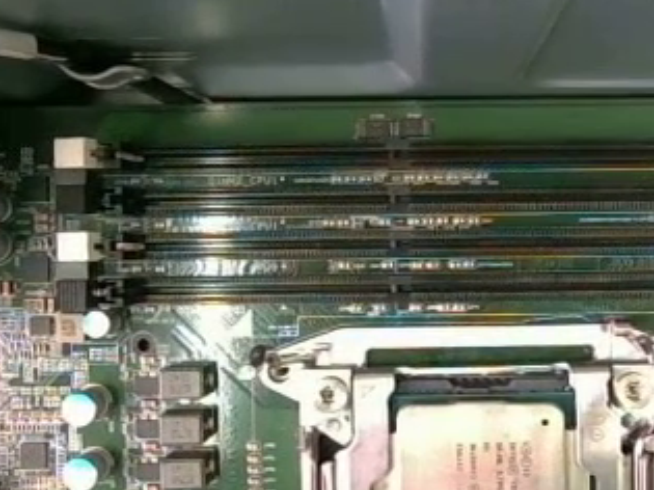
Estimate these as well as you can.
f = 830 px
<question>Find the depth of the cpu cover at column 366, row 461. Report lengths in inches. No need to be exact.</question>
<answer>The depth is 7 inches.</answer>
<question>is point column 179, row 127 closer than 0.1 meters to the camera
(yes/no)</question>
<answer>No.</answer>
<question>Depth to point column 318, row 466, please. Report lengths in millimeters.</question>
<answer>Around 191 millimeters.</answer>
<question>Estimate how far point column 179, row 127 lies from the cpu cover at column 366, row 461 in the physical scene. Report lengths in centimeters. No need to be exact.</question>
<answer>9 centimeters or so.</answer>
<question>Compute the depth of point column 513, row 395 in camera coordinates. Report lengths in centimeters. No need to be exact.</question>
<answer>I'd estimate 18 centimeters.</answer>
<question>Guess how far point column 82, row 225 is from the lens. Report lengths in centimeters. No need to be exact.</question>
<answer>Maybe 19 centimeters.</answer>
